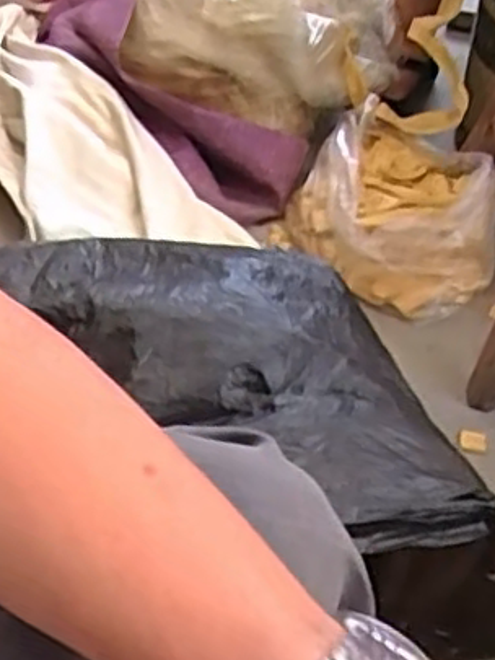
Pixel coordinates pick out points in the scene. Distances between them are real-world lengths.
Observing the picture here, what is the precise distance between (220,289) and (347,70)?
0.70 metres

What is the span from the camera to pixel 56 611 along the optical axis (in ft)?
0.93

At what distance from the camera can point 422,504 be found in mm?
652

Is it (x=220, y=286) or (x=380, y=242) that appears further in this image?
(x=380, y=242)

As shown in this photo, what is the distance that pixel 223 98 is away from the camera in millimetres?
1242

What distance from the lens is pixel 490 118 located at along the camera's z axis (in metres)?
1.19

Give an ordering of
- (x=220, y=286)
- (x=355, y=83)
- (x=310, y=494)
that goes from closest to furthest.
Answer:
(x=310, y=494) < (x=220, y=286) < (x=355, y=83)

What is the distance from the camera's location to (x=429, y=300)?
3.686ft

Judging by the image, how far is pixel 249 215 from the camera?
124.4cm

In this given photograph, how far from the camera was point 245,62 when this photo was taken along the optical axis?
1.25m

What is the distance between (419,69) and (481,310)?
0.45m

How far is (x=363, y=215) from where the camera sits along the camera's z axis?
1153mm

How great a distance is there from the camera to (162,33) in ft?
4.20

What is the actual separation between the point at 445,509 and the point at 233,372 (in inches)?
6.85

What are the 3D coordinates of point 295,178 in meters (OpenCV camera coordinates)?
(0.063, -0.202, 1.240)

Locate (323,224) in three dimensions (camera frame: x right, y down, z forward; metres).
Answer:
(0.093, -0.132, 1.162)

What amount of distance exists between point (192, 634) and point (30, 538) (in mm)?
54

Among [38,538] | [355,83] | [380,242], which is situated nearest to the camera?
[38,538]

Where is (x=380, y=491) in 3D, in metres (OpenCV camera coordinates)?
(0.089, 0.108, 0.645)

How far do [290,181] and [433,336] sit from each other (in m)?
0.29

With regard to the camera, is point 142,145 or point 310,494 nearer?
point 310,494

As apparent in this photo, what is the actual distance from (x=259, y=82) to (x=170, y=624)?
3.551ft
